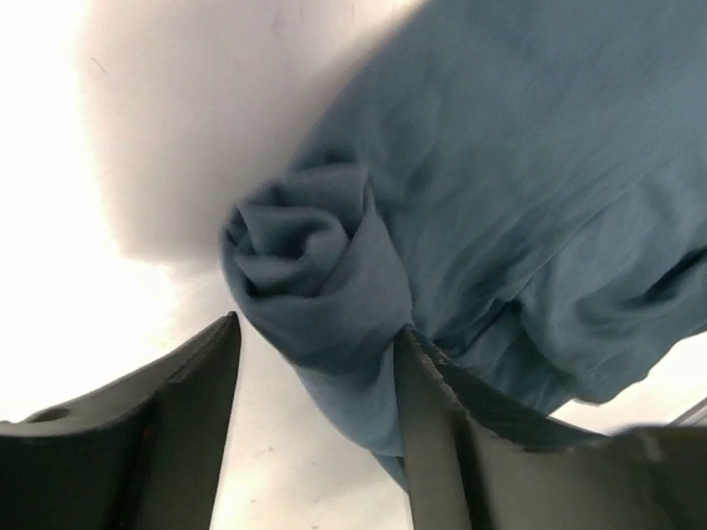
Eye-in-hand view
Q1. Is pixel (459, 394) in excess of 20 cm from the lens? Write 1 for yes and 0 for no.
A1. 0

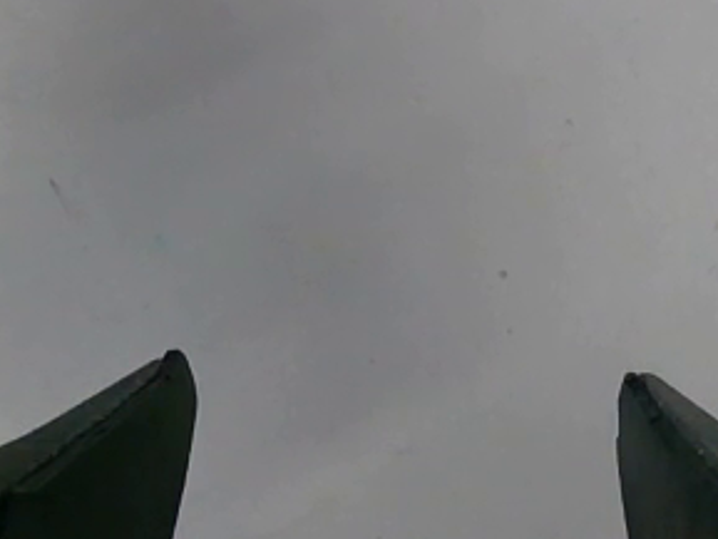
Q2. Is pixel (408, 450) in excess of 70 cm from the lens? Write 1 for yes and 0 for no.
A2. 0

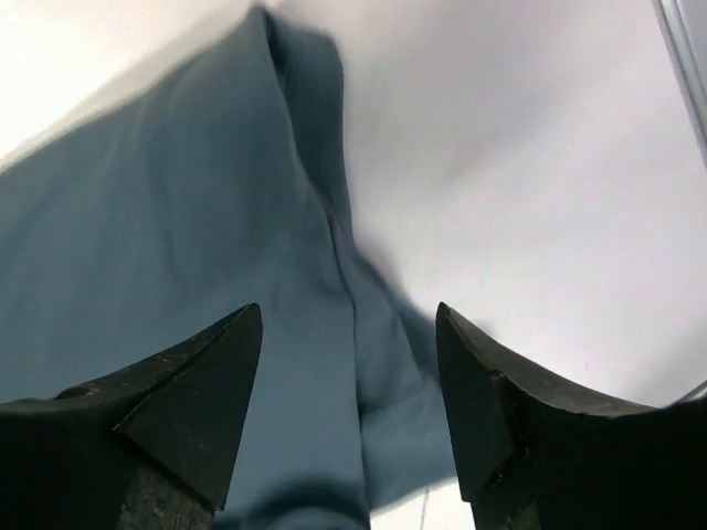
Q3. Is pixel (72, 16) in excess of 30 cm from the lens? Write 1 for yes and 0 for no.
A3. 0

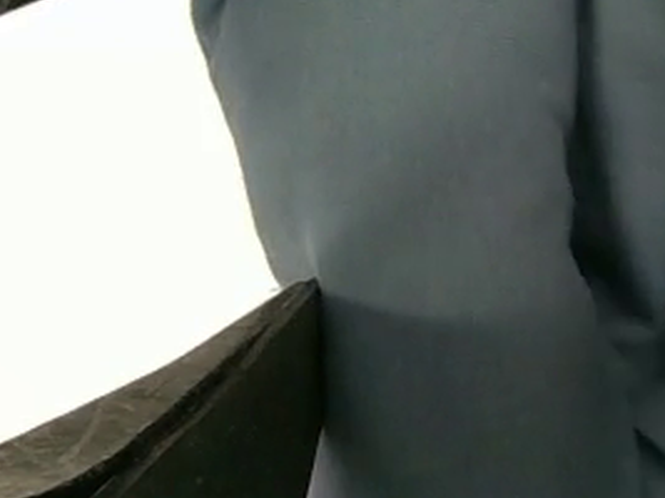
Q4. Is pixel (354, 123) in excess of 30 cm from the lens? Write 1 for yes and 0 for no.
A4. 0

